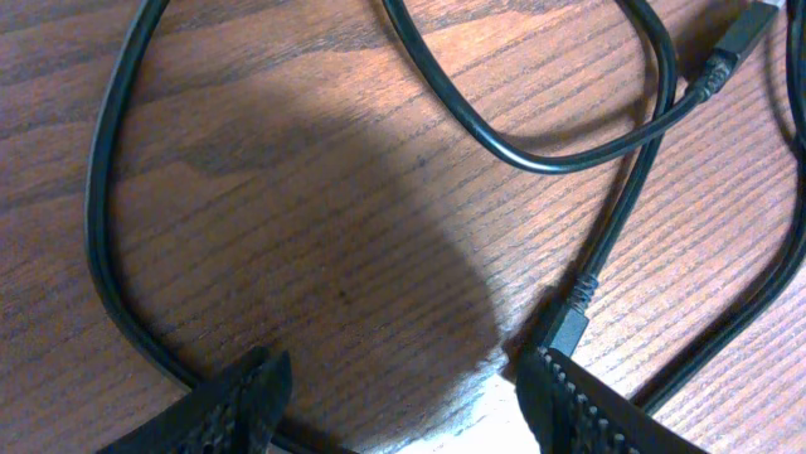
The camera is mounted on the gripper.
the small plug near 569,331 horizontal side vs hand ... right
the small plug near 569,331 forward distance from tips along the tool axis (millimetres) ... 13
